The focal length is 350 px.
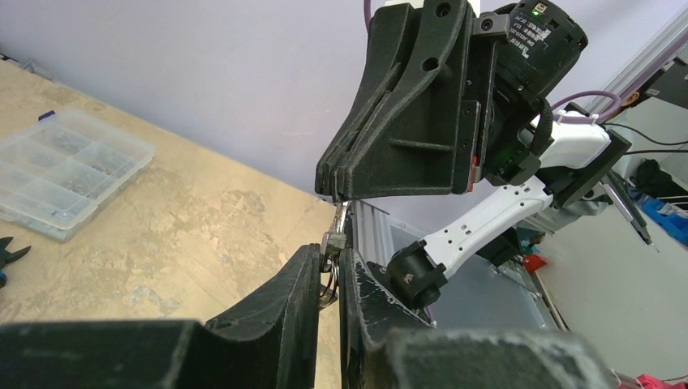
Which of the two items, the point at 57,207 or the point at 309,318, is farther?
the point at 57,207

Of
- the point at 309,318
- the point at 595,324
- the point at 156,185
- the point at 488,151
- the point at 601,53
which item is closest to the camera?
the point at 309,318

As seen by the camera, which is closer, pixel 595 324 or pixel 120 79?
pixel 120 79

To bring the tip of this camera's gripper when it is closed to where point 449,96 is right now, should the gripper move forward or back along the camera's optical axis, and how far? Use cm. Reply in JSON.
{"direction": "forward", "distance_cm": 3.4}

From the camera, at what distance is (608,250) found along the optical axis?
2.487 m

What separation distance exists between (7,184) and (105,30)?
35.8cm

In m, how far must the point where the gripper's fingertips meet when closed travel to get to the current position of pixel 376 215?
0.694

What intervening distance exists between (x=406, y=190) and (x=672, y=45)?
735mm

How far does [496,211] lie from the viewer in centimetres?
51.9

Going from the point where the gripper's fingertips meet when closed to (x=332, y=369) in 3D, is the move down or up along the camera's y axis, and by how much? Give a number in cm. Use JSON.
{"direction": "down", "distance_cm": 21.7}

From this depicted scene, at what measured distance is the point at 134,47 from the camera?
63.1 cm

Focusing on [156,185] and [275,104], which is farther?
[275,104]

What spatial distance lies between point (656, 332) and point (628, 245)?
23.36 inches

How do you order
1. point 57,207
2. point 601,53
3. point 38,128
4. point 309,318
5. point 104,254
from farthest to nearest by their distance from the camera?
point 601,53
point 38,128
point 104,254
point 57,207
point 309,318

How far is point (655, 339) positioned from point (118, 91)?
112.06 inches

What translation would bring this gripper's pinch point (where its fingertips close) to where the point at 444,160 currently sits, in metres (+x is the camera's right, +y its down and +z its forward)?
(0.058, -0.043, 0.037)

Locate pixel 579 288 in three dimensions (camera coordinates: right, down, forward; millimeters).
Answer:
(1697, 682, 2543)

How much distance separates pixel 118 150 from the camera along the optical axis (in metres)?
0.517

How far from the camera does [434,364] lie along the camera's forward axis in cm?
3.1

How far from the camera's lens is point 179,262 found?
1.580 ft

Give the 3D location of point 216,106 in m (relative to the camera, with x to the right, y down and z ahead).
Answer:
(-0.264, -0.179, 0.696)

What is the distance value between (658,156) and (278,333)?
3.462 meters

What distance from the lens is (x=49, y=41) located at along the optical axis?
626mm

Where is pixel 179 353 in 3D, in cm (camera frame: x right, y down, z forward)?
(-1.6, 1.5, 3.3)

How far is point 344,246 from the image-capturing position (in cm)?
14.0

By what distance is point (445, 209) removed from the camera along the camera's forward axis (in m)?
0.857

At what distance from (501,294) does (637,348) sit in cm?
196.5
